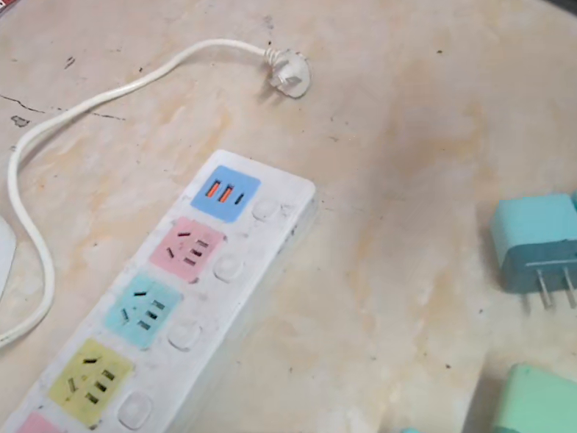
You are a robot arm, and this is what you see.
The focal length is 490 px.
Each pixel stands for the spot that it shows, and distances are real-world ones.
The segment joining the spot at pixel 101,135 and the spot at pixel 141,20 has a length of 15.0 cm.
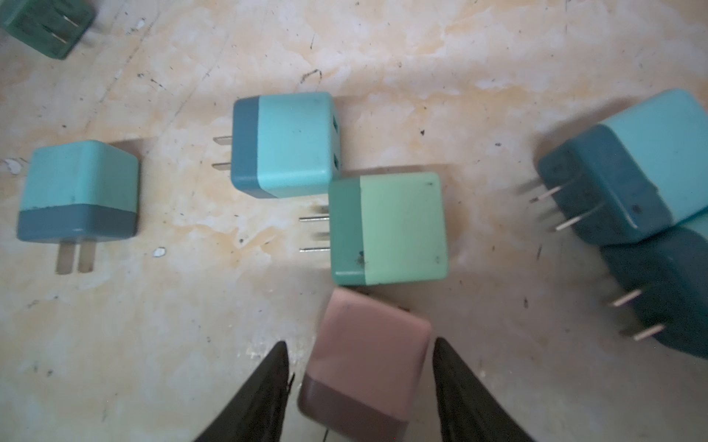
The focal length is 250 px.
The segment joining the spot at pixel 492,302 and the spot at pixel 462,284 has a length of 1.4 cm.
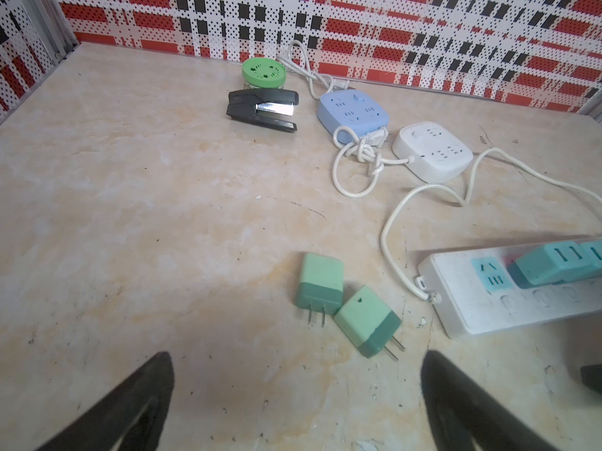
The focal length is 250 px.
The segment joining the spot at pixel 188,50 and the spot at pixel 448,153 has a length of 52.8 cm.
